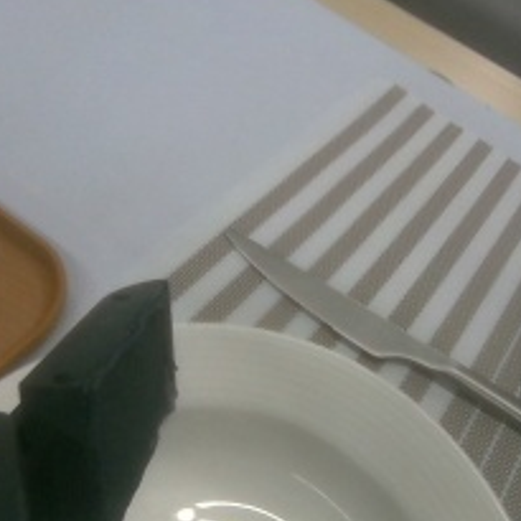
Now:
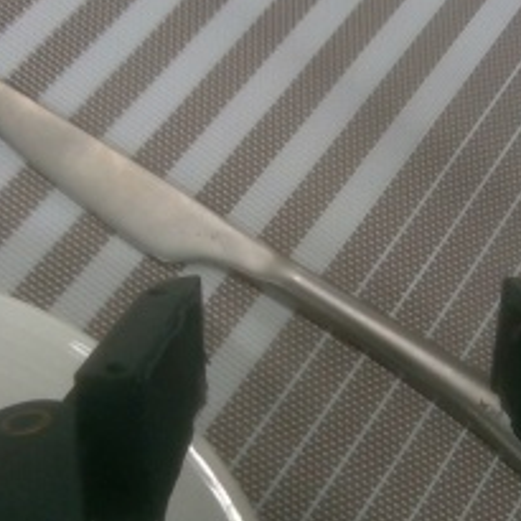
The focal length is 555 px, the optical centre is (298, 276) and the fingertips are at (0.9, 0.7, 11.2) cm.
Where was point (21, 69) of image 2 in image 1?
[275, 243]
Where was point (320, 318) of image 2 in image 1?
[472, 396]
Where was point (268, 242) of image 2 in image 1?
[432, 349]
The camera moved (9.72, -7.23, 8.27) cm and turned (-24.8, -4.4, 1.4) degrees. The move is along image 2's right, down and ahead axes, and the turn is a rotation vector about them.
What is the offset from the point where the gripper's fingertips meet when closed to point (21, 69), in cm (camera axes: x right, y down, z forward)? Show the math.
Match in image 1: (275, 243)
Lens distortion: small
Corrected for the turn = (275, 243) rotated by (24.8, 4.4, -1.4) degrees = (314, -22)
Disparity in x = 314 - 21 = 293 px
Pixels from centre = 314 - 298 = 16 px
Depth = (focal length · move right - pixels from centre · move ahead) / disparity = (555 · 9.72 - 16 · 8.27) / 293 = (5394.6 - 132.32) / 293 = 5262.28 / 293 = 18.0 cm
Right of the camera = (x - centre x) · depth / focal length = (21 - 298) · 18.0 / 555 = -9.0 cm
Down from the camera = (y - centre y) · depth / focal length = (69 - 276) · 18.0 / 555 = -6.7 cm
Offset = (right, down, depth) - fingertips = (-9.0, -6.7, 18.0) - (0.9, 0.7, 11.2) = (-9.9, -7.4, 6.8) cm
Between the fingers? no
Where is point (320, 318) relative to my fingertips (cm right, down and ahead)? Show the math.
Match in image 1: (472, 396)
Lens distortion: small
Corrected for the turn = (472, 396) rotated by (24.8, 4.4, -1.4) degrees = (521, 147)
Disparity in x = 521 - 320 = 201 px
Pixels from centre = 521 - 298 = 223 px
Depth = (focal length · move right - pixels from centre · move ahead) / disparity = (555 · 9.72 - 223 · 8.27) / 201 = (5394.6 - 1844.21) / 201 = 3550.39 / 201 = 17.7 cm
Right of the camera = (x - centre x) · depth / focal length = (320 - 298) · 17.7 / 555 = 0.7 cm
Down from the camera = (y - centre y) · depth / focal length = (318 - 276) · 17.7 / 555 = 1.3 cm
Offset = (right, down, depth) - fingertips = (0.7, 1.3, 17.7) - (0.9, 0.7, 11.2) = (-0.2, 0.6, 6.5) cm
Between the fingers? no
